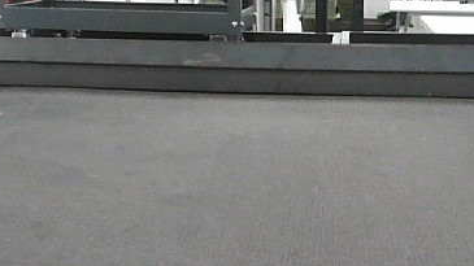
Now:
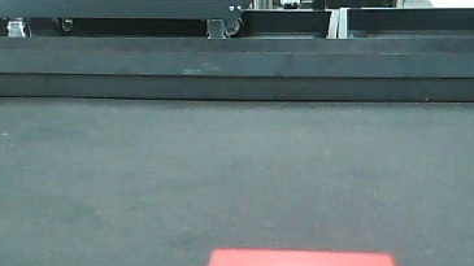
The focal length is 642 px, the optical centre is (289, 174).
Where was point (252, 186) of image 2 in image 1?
[250, 159]
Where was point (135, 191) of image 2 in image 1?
[129, 160]
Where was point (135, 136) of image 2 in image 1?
[132, 118]
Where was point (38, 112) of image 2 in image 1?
[35, 97]
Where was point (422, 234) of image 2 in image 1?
[424, 198]
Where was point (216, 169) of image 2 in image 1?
[213, 145]
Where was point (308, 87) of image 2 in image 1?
[309, 80]
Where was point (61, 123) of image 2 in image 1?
[58, 107]
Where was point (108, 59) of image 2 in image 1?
[108, 48]
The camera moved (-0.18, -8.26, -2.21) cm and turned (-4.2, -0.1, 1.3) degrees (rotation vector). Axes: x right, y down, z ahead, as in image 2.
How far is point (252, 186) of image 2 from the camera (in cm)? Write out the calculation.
Same point in image 1: (250, 159)
Lens distortion: small
With the camera's turn undone = (250, 159) rotated by (4.2, 0.1, -1.3) degrees = (250, 113)
Parallax in y = 113 - 186 = -73 px
Pixels from centre = 113 - 174 = -61 px
Depth = (focal length * move down - pixels from centre * move ahead) / parallax = (642 * (-8.26) - (-61) * (-2.21)) / (-73) = (-5302.92 - 134.81) / (-73) = -5437.73 / (-73) = 74.5 cm
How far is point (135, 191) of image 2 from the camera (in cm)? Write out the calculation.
Same point in image 1: (129, 160)
Lens distortion: small
With the camera's turn undone = (129, 160) rotated by (4.2, 0.1, -1.3) degrees = (129, 116)
Parallax in y = 116 - 191 = -75 px
Pixels from centre = 116 - 174 = -58 px
Depth = (focal length * move down - pixels from centre * move ahead) / parallax = (642 * (-8.26) - (-58) * (-2.21)) / (-75) = (-5302.92 - 128.18) / (-75) = -5431.1 / (-75) = 72.4 cm
